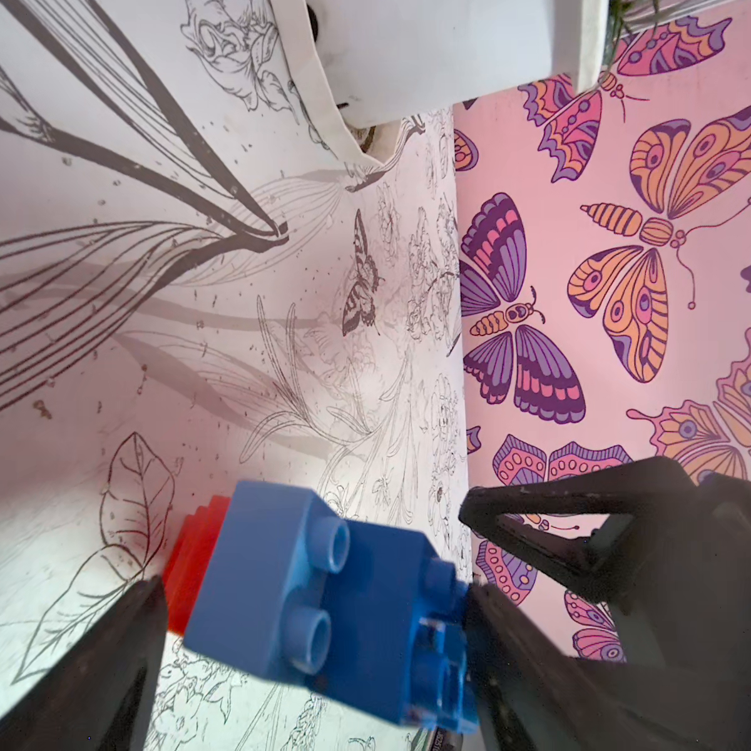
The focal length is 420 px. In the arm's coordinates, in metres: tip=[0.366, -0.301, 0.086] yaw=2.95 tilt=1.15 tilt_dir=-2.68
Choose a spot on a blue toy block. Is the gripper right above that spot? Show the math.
Blue toy block: at (275, 586)
Spot straight below the gripper: (317, 607)
Offset right in the picture ≈ -0.022 m
Offset up in the picture ≈ 0.011 m
Picture right, in the arm's axes = (cos(yaw), sin(yaw)) = (cos(2.95), sin(2.95)) = (-0.982, 0.190)
Picture up, in the arm's axes = (-sin(yaw), cos(yaw)) = (-0.190, -0.982)
Move = offset right × picture right + offset up × picture up = -0.022 × (-0.982, 0.190) + 0.011 × (-0.190, -0.982) = (0.020, -0.015) m
Target = tip + move = (0.366, -0.301) + (0.020, -0.015) = (0.386, -0.316) m
Distance to move = √(0.020² + (-0.015)²) = 0.025 m
Lined up (within 0.02 m)? 0.025 ≥ 0.02, so no
